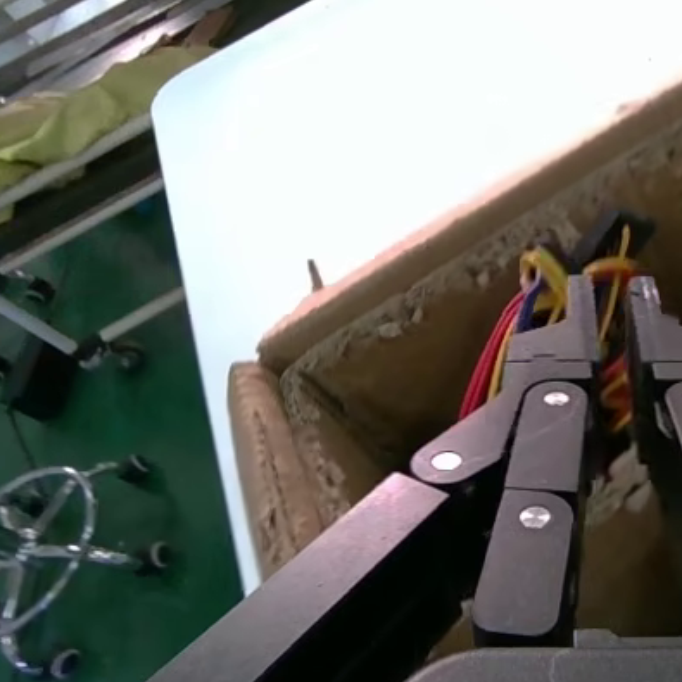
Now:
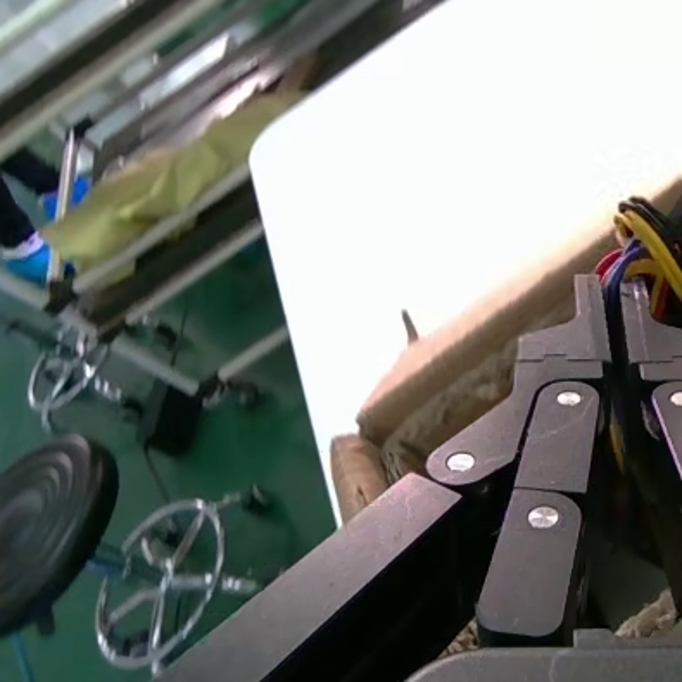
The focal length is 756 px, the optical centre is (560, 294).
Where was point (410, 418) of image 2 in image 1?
[310, 350]
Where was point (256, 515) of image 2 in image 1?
[133, 485]
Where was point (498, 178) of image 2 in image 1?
[412, 148]
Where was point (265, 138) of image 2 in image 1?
[170, 87]
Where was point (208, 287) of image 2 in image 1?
[94, 243]
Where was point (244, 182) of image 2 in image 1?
[144, 132]
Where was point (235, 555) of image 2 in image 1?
[106, 525]
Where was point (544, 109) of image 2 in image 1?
[464, 84]
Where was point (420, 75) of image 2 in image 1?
[340, 38]
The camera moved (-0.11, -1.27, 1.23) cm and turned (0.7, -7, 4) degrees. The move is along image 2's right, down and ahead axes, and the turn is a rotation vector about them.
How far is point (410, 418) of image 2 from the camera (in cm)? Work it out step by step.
Match in image 1: (310, 350)
Lens distortion: small
Corrected for the turn = (310, 350) rotated by (-0.7, 7, -4) degrees = (413, 371)
Parallax in y = 371 − 418 = -47 px
Pixels from centre = 371 − 294 = 77 px
Depth = (focal length × move down − pixels from centre × move ahead) / parallax = (756 × (-1.27) − 77 × 1.23) / (-47) = (-960.12 − 94.71) / (-47) = -1054.83 / (-47) = 22.4 cm
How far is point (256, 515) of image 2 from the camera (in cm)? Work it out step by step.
Match in image 1: (133, 485)
Lens distortion: small
Corrected for the turn = (133, 485) rotated by (-0.7, 7, -4) degrees = (260, 508)
Parallax in y = 508 − 515 = -7 px, too small to triangulate
Depth by eye ≈ 157.3 cm
